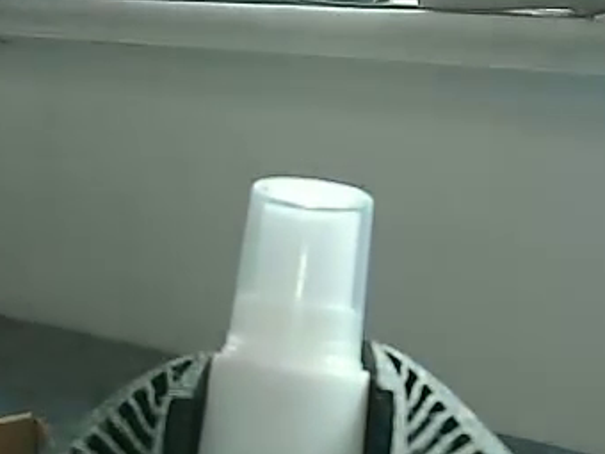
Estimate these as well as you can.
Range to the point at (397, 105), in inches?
19.7 in

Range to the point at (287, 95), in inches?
21.0 in

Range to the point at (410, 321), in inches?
21.2 in

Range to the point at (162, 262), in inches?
24.3 in

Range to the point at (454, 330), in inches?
20.7 in

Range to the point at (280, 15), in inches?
19.0 in

